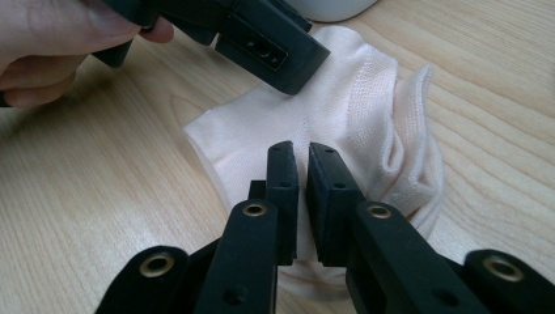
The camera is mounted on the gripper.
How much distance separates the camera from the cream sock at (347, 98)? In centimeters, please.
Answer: Approx. 10.6 centimeters
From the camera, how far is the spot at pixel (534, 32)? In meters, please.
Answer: Approx. 0.150 meters
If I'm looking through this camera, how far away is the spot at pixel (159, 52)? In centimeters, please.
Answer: Approx. 17.2 centimeters
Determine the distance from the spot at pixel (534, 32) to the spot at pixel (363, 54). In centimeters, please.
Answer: Approx. 11.4 centimeters
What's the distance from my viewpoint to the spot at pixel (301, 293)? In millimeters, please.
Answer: Approx. 90 millimeters
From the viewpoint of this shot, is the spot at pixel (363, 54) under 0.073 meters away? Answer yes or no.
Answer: No
